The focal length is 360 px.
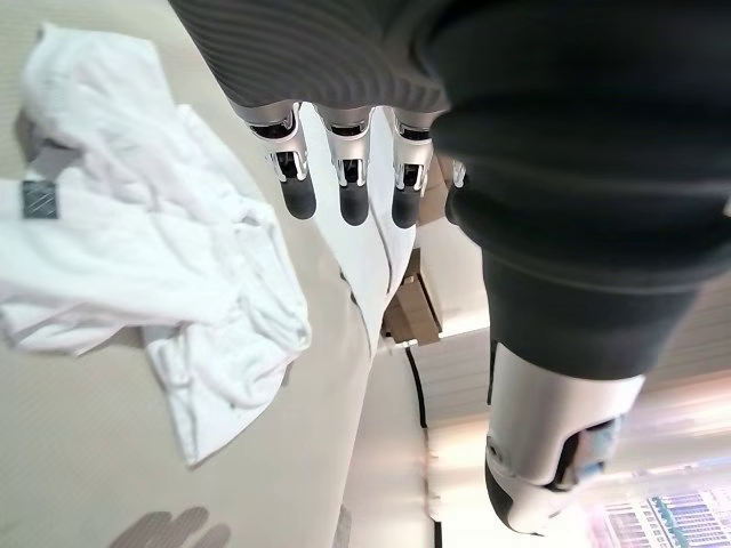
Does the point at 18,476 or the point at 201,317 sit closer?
the point at 18,476

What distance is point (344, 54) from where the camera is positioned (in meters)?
0.068

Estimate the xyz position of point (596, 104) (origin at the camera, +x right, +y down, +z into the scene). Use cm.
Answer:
(2.7, -2.4, 4.4)

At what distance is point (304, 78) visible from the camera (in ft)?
0.258

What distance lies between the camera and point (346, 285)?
604 mm

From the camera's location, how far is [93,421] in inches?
8.63

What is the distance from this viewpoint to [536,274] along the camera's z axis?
5.5 cm

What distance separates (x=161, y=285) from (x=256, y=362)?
111 mm

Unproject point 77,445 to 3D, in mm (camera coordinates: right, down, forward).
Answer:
(-182, 92, 211)

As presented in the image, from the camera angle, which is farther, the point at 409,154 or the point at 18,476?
the point at 18,476

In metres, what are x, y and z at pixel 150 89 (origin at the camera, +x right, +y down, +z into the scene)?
(-0.181, -0.163, 0.280)

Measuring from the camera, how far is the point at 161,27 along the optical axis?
1.128 feet

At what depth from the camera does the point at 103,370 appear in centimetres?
22.8

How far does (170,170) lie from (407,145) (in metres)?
0.222

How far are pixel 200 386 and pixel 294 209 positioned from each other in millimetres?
189

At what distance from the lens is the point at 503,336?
0.067 metres

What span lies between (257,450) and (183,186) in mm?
241

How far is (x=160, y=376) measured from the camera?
259 millimetres

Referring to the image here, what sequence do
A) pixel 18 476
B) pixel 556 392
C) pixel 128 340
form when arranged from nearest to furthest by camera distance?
pixel 556 392
pixel 18 476
pixel 128 340

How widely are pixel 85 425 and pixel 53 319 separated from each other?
68mm

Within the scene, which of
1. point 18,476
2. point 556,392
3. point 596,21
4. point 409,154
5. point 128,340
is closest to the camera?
point 596,21

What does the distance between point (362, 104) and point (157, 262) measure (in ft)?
0.768

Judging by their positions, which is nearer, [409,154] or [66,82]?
[409,154]
